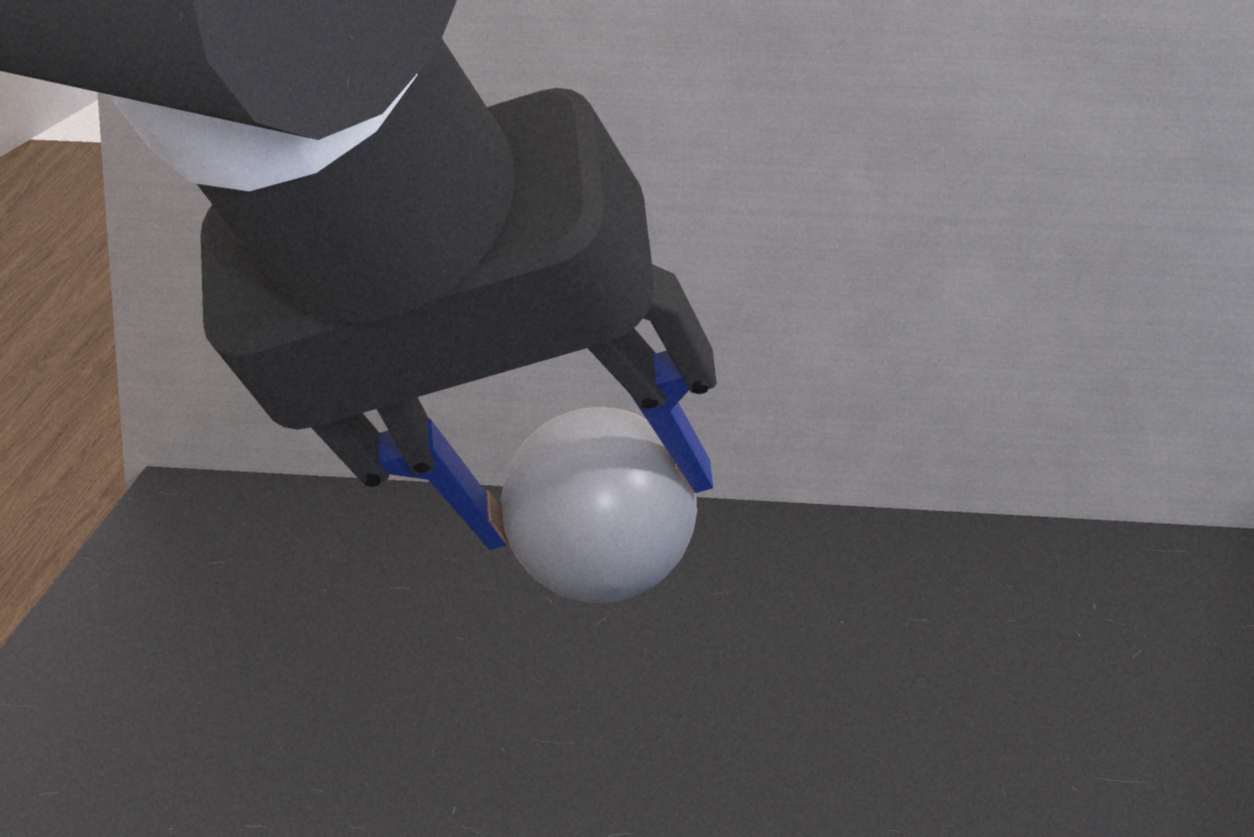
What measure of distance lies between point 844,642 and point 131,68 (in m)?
0.93

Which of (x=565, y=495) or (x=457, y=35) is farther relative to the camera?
(x=457, y=35)

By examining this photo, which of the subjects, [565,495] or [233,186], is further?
[565,495]

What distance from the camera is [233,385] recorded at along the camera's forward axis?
1982mm

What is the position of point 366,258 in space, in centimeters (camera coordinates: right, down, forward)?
(-6.5, -4.0, 100.3)

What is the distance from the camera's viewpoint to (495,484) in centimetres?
197.4

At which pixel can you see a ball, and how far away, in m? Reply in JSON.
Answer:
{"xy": [597, 506], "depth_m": 1.138}

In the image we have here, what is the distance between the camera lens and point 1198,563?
1.87m

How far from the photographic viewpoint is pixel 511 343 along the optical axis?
1.05 metres

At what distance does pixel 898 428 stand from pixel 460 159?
937mm

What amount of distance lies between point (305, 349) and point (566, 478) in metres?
0.12

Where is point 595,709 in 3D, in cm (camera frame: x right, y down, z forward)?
(-1.4, 12.5, 173.7)

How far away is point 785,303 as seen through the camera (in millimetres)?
1910

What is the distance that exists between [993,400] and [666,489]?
779 millimetres

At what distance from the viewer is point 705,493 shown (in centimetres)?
195.4

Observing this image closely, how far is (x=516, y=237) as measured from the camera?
3.369ft

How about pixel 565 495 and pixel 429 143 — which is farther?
pixel 565 495

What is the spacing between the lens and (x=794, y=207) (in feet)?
6.21
